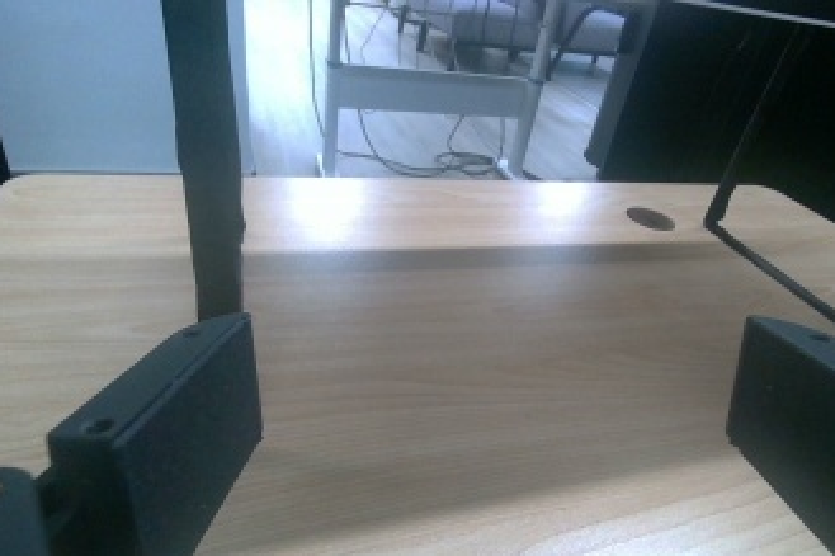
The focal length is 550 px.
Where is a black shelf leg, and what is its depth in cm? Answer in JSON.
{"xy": [209, 163], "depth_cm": 15.1}
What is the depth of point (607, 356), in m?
0.30
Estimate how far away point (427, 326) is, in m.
0.30
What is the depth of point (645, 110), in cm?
154.3
